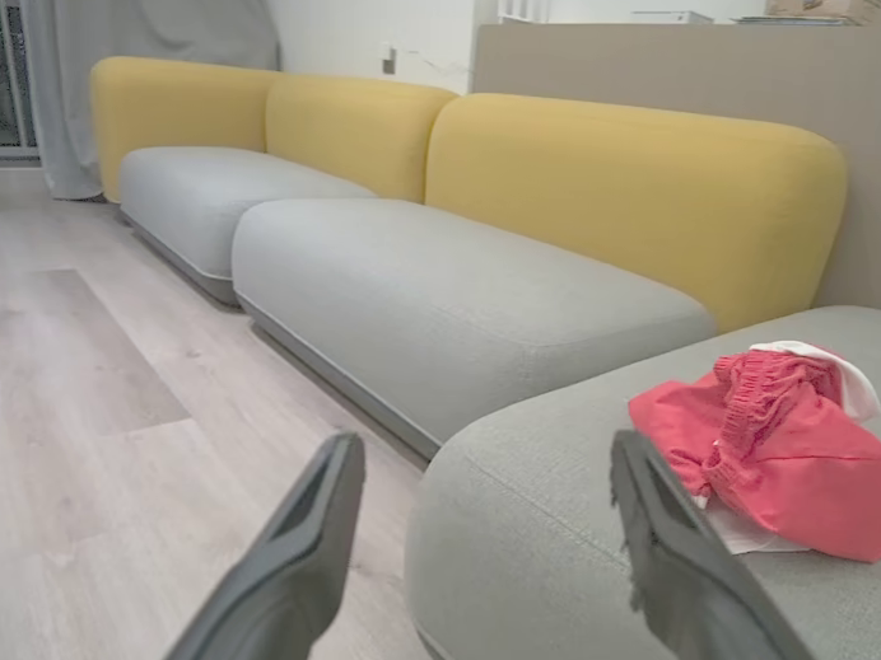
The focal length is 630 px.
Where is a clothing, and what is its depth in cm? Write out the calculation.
Pixel: (754, 431)
Endpoints: (746, 517), (818, 356)
Size in pixels = sqrt((818 - 746)^2 + (517 - 356)^2) = 176 px
Actual size ≈ 13.9 cm
Distance = focal length * actual size / size in pixels = 630 * 13.9 / 176 = 49.8 cm
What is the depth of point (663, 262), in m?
1.357
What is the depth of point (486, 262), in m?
1.222
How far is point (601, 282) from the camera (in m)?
1.188
